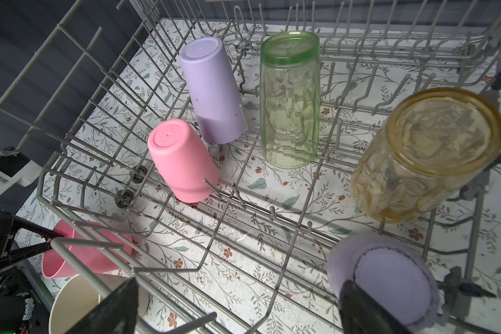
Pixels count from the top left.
Which edge of the photo, left or right, is the beige cup @ 77,299 nearer to?
Answer: left
Sliding the beige cup @ 77,299 away from the lilac plastic tumbler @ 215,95? Push it right or left, as the camera sees it?
Answer: left
